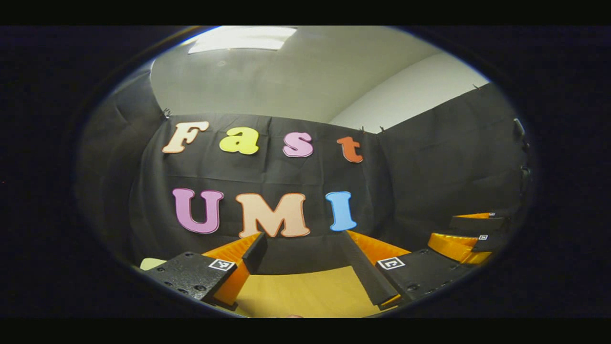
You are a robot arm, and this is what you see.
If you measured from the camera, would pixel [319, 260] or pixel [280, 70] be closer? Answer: pixel [319, 260]
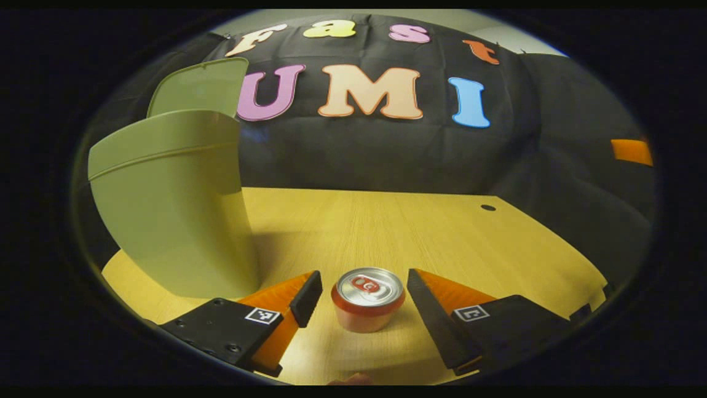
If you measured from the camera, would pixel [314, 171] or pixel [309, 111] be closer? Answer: pixel [309, 111]
